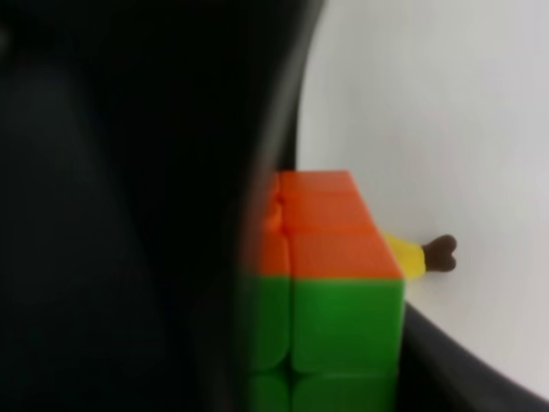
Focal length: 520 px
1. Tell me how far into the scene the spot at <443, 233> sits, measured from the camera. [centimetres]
38.0
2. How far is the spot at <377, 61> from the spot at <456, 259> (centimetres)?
17.9
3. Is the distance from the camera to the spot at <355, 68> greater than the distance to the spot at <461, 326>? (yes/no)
Yes
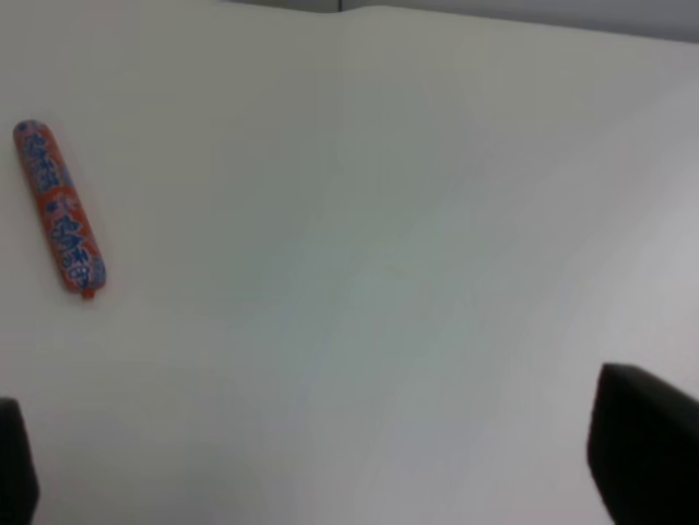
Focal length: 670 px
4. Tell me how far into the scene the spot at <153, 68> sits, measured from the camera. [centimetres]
56.0
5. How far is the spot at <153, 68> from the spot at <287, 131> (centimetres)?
13.5
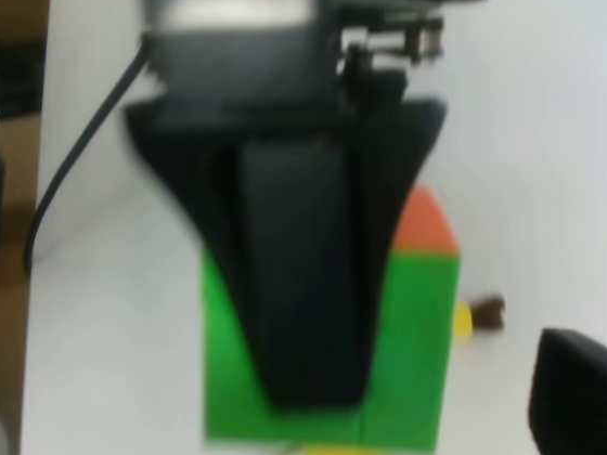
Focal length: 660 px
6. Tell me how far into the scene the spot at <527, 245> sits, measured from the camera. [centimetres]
46.2
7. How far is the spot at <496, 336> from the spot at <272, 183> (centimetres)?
34.2
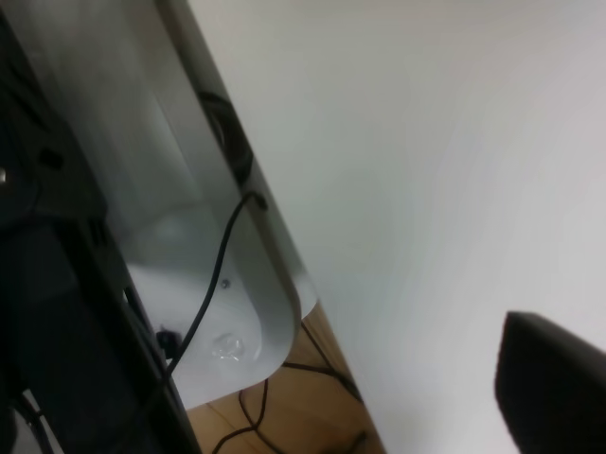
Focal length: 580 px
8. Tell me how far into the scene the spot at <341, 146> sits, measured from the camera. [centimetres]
32.5
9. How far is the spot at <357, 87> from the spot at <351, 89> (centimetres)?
0.3
